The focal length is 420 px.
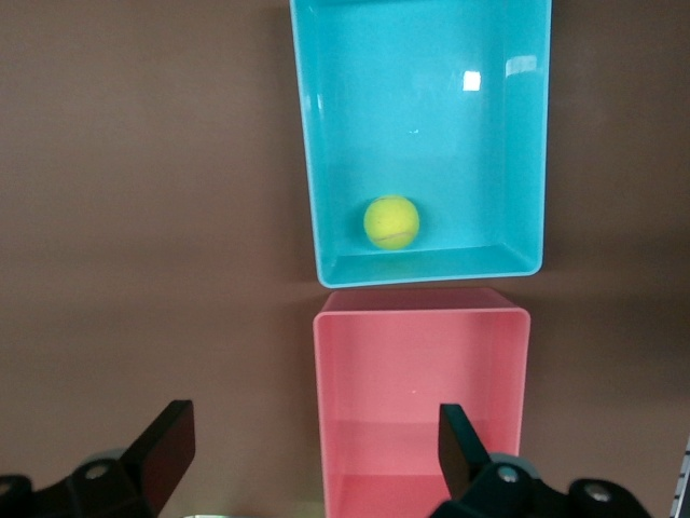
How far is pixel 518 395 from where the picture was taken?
0.50 meters

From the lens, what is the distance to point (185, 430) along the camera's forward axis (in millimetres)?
143

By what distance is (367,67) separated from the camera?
0.49 metres

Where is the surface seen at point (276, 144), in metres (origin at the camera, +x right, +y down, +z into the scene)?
(-0.089, -0.145, 0.520)

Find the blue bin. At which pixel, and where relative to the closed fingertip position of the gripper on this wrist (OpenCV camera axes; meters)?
(307, 141), offset (-0.030, -0.180, 0.261)

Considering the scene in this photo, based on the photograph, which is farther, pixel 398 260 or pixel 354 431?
pixel 354 431

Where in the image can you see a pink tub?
(421,313)

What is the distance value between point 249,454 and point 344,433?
15.2 centimetres

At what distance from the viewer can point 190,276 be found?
568 mm

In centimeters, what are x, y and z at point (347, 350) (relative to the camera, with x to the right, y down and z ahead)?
(0.0, 12.6, 58.8)

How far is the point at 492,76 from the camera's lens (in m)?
0.49

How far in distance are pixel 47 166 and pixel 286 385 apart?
433 mm

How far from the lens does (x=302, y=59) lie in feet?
1.35

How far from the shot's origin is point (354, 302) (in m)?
0.51

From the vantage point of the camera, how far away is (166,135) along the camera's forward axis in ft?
1.71

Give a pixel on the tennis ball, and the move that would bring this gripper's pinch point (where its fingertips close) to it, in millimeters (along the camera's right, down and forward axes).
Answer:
(389,222), offset (59, -103, 320)

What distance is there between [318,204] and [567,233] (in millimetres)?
322

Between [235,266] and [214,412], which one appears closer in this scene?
[235,266]

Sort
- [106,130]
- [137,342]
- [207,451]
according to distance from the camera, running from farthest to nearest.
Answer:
[207,451]
[137,342]
[106,130]

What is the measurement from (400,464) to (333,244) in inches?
14.11
